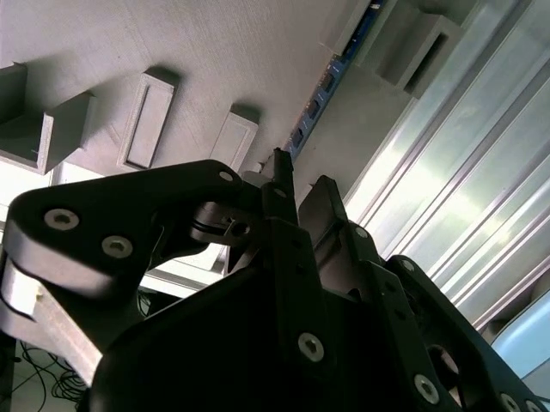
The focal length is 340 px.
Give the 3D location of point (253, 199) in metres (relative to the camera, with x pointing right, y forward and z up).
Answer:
(-0.007, 0.117, 0.001)

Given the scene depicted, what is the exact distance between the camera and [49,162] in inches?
6.45

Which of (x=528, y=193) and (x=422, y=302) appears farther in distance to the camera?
(x=528, y=193)

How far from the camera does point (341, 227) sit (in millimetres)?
131

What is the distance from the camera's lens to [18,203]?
7.0 cm

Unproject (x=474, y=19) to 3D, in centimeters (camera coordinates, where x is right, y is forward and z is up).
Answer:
(10.5, 17.6, 9.6)

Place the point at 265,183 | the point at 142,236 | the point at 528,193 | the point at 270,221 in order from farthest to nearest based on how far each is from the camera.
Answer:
1. the point at 528,193
2. the point at 265,183
3. the point at 270,221
4. the point at 142,236

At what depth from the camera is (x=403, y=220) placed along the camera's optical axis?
24.2 centimetres

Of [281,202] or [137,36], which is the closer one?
[281,202]

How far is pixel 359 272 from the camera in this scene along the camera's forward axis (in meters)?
0.103

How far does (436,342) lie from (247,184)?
3.03 inches

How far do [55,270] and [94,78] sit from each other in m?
0.148

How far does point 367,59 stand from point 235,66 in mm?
70

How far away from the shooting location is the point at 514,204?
23.8 cm

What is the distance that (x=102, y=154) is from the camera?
0.664 feet

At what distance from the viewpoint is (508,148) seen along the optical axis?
0.706 feet

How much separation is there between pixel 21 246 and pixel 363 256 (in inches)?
3.64

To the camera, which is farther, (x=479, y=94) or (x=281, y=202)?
(x=479, y=94)

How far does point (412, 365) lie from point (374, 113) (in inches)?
5.98

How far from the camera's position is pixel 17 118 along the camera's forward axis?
18.3cm

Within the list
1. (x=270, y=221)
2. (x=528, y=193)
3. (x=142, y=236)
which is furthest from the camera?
(x=528, y=193)

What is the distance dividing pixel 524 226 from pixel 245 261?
0.788 ft

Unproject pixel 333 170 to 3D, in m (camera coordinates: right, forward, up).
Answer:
(0.037, 0.213, 0.021)
